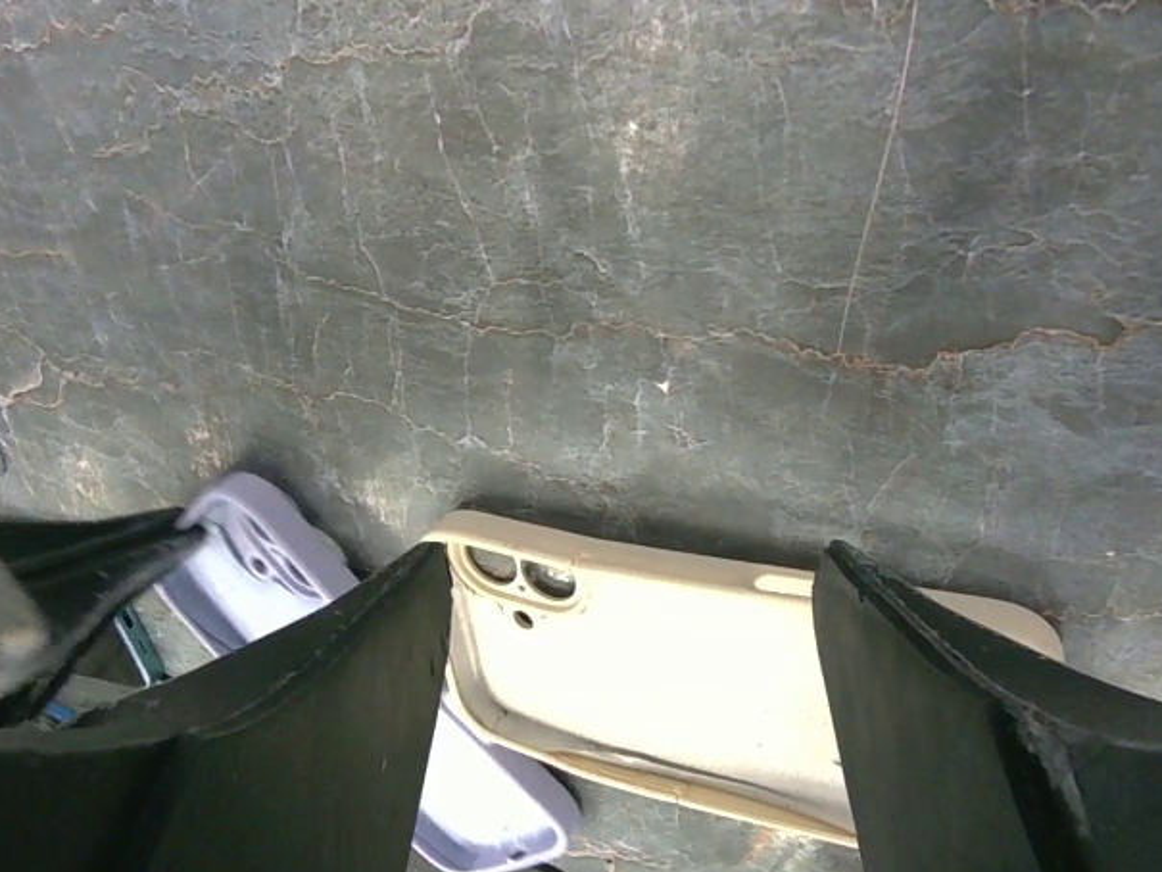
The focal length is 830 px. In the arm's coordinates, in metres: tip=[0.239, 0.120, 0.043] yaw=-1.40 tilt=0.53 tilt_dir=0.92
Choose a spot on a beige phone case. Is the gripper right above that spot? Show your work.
Beige phone case: pixel (642, 680)
Where the gripper would land: (699, 461)
Offset right in the image ~ -0.012 m
Offset up in the image ~ -0.066 m
Image right, in the arm's axes = (cos(yaw), sin(yaw)) = (cos(-1.40), sin(-1.40)) = (0.170, -0.985)
Image up, in the arm's axes = (-sin(yaw), cos(yaw)) = (0.985, 0.170)
Move = offset right * image right + offset up * image up = -0.012 * (0.170, -0.985) + (-0.066) * (0.985, 0.170) = (-0.067, 0.001) m
New position = tip + move = (0.239, 0.120) + (-0.067, 0.001) = (0.172, 0.121) m
Length of the move = sqrt((-0.067)**2 + 0.001**2) = 0.067 m
Lined up (within 0.02 m)? 0.067 >= 0.02, so no
